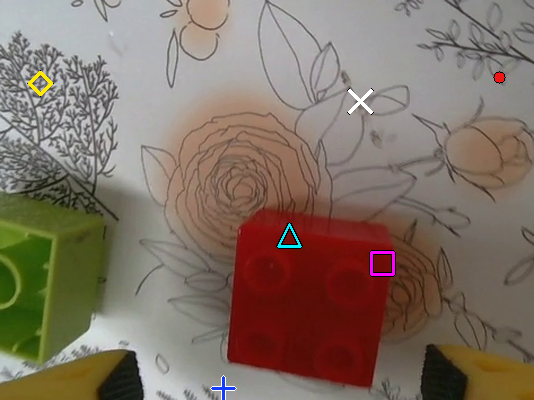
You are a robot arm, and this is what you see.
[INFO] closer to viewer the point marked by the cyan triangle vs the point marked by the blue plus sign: The point marked by the cyan triangle
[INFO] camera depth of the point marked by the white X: 100 millimeters
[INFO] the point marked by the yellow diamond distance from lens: 115 millimeters
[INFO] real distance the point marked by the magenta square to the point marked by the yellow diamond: 97 millimeters
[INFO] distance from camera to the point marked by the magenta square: 85 millimeters
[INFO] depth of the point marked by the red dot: 94 millimeters
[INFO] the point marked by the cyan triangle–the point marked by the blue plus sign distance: 56 millimeters
